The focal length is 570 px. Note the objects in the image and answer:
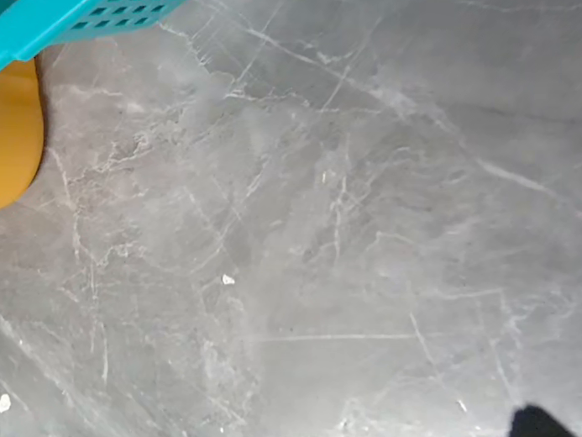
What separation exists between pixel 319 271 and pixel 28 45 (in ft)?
0.45

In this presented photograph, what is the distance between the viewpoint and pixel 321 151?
23.1cm

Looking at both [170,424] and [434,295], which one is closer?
[434,295]

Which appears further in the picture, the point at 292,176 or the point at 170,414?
the point at 170,414

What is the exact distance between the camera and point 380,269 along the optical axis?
226 mm

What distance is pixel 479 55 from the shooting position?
0.20 m

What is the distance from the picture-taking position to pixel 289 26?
0.23 metres

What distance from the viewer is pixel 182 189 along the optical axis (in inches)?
10.35

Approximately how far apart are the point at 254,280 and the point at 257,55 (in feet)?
0.30

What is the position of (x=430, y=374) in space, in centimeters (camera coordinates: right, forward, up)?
(4.7, 22.3, -4.9)

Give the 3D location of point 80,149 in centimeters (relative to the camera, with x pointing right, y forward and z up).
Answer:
(-11.4, 28.9, 3.5)

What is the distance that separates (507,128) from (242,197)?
107mm

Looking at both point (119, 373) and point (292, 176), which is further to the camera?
point (119, 373)

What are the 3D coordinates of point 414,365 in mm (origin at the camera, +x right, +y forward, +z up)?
(43, 225, -47)

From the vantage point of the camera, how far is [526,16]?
195 millimetres

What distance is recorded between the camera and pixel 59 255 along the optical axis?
0.993 feet

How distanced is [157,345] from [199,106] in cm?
10.9

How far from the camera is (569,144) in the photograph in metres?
0.20

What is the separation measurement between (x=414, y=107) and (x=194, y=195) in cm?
10.5

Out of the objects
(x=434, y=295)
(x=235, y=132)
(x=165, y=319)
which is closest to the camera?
(x=434, y=295)

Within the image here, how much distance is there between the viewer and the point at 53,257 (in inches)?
12.03

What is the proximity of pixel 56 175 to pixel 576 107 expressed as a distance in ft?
0.80

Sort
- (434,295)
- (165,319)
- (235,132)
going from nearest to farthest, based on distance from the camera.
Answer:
(434,295), (235,132), (165,319)
